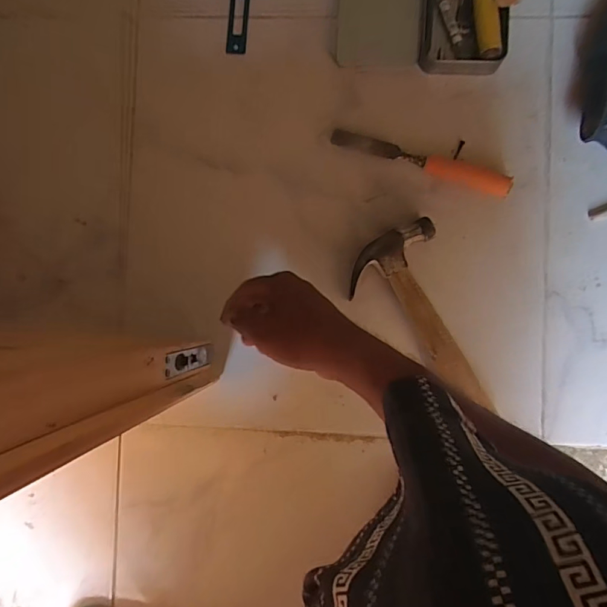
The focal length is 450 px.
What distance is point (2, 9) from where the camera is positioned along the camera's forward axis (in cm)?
55.7

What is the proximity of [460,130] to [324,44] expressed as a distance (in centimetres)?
19.5

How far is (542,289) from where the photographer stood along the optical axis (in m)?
0.522

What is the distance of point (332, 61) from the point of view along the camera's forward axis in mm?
543

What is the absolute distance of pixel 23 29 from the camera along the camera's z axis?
556 mm

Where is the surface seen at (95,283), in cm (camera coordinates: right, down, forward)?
(-25.2, -2.5, 54.1)

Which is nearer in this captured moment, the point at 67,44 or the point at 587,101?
the point at 587,101

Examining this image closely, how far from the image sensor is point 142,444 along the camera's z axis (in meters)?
0.548

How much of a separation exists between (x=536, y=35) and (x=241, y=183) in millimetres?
399

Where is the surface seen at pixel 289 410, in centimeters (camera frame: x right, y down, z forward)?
(-1.7, 12.8, 53.4)

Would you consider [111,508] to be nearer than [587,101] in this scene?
No

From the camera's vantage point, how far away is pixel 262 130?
546mm

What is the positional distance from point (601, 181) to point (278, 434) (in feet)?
1.585

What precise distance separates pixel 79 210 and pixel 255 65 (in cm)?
27.9

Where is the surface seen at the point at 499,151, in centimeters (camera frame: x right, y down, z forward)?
(23.2, -17.9, 52.7)

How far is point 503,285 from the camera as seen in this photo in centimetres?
52.3

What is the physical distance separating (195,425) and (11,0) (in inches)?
22.85

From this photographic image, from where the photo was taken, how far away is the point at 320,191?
53.6 cm

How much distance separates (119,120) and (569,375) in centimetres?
61.7

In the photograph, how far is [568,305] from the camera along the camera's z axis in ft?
1.700
